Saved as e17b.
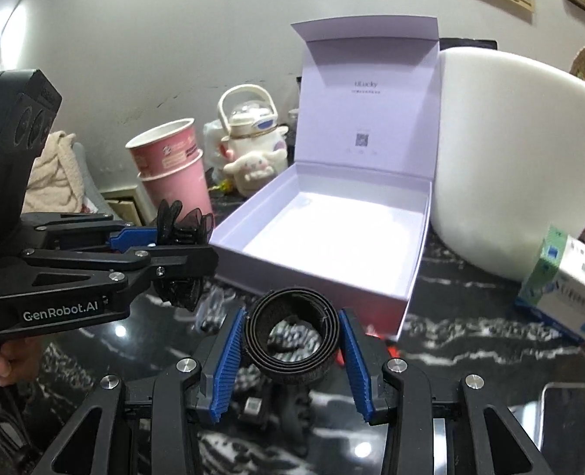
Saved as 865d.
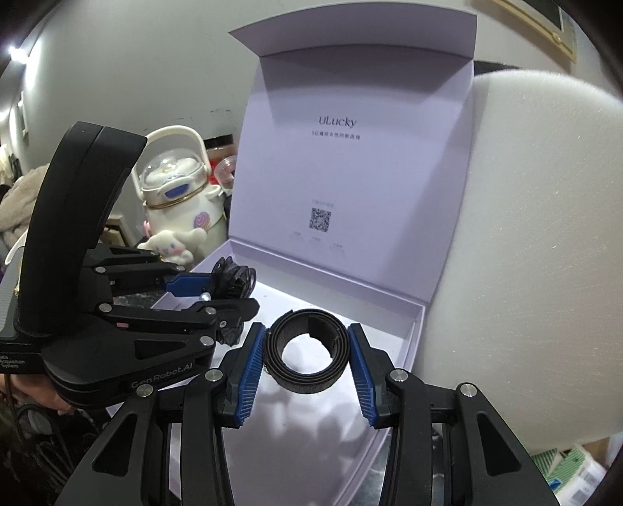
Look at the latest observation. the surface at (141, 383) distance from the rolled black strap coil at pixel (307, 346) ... 169 mm
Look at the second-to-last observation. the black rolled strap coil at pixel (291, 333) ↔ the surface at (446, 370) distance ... 145 mm
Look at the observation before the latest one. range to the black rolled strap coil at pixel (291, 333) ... 196 mm
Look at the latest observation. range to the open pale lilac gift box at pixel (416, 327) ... 180 mm
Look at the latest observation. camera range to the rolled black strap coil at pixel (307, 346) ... 224 mm
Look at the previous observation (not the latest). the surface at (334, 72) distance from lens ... 365 mm
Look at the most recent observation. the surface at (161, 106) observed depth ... 398 mm
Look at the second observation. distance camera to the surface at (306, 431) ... 162 mm
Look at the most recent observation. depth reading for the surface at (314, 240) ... 217 mm
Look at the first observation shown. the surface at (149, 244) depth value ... 154 mm
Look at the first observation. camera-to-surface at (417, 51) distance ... 294 mm
